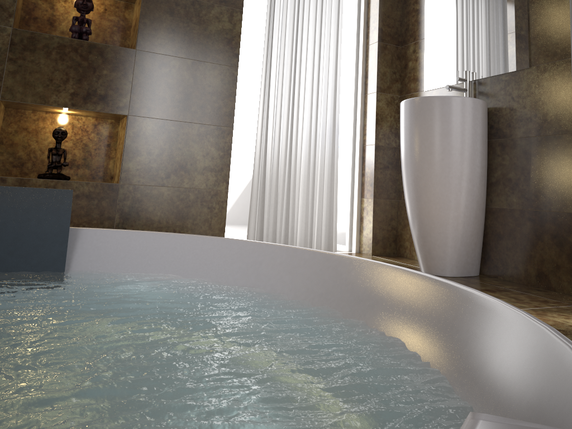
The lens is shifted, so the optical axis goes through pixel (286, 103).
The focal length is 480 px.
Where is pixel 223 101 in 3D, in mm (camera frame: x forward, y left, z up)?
(2780, 362, 9)

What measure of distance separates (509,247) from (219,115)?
1671mm

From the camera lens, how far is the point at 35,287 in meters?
1.26

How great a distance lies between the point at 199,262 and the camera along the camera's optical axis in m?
1.54

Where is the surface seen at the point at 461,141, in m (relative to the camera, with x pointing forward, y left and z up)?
(2.42, -0.88, -0.19)

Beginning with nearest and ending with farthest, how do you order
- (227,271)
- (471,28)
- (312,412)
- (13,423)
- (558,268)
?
(13,423) < (312,412) < (227,271) < (558,268) < (471,28)

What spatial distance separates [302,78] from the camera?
300 cm

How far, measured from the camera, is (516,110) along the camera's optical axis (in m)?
2.50

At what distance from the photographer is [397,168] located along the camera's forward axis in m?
3.27

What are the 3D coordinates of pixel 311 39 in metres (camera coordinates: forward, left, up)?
(3.05, -0.16, 0.41)

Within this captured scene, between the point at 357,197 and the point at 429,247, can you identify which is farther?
the point at 357,197

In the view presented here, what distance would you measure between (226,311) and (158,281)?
14.1 inches

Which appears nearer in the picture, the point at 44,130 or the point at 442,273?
the point at 442,273

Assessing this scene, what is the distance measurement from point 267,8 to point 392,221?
161 cm

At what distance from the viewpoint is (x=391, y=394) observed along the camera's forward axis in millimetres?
746

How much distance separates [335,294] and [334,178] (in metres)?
1.78

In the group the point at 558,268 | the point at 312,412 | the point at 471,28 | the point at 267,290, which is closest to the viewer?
the point at 312,412

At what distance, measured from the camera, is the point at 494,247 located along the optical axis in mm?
2510

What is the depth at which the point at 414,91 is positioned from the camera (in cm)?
323

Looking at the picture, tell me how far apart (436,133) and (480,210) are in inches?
17.9

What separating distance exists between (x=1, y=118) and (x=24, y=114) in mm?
136

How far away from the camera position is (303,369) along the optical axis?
0.81m

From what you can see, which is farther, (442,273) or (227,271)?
(442,273)
